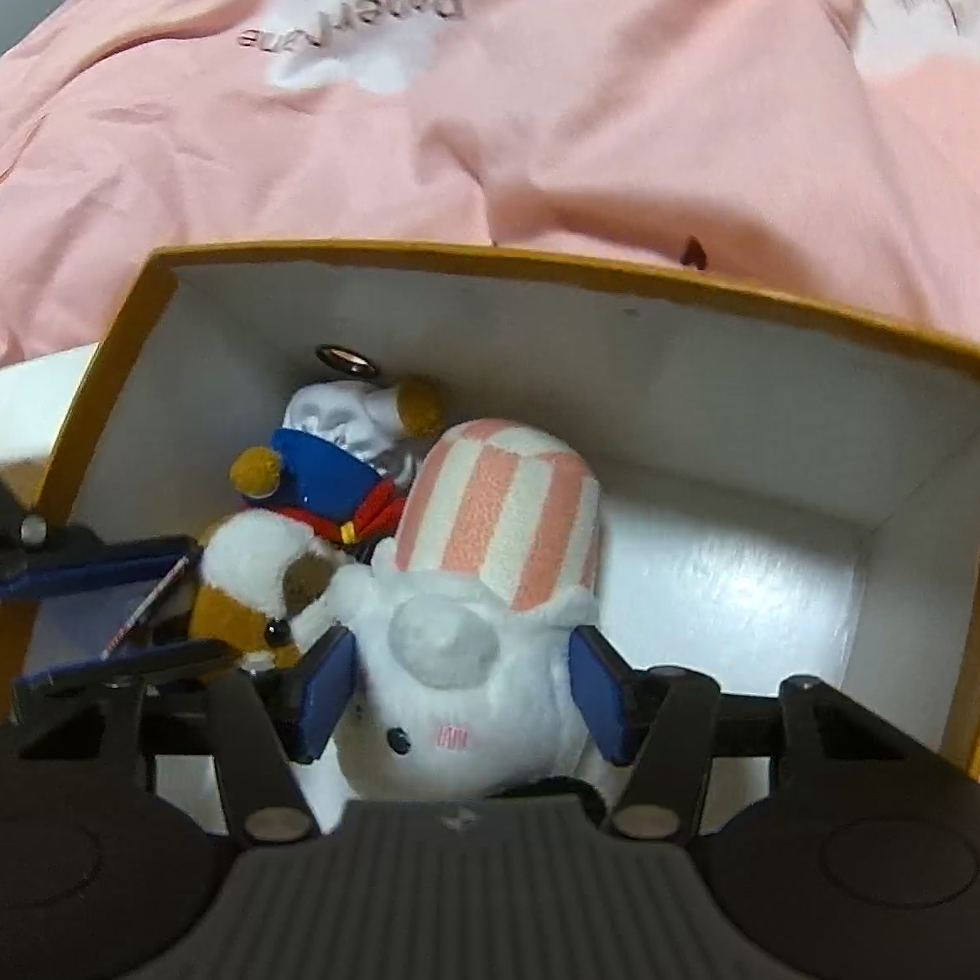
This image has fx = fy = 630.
the striped hat grip opening:
46 millimetres.
depth reading for the orange-rimmed cardboard box:
149 millimetres.
lens-to-striped hat distance:
137 millimetres.
measured distance the orange-rimmed cardboard box at pixel (817, 478) to the striped hat at pixel (500, 505):
88 millimetres.
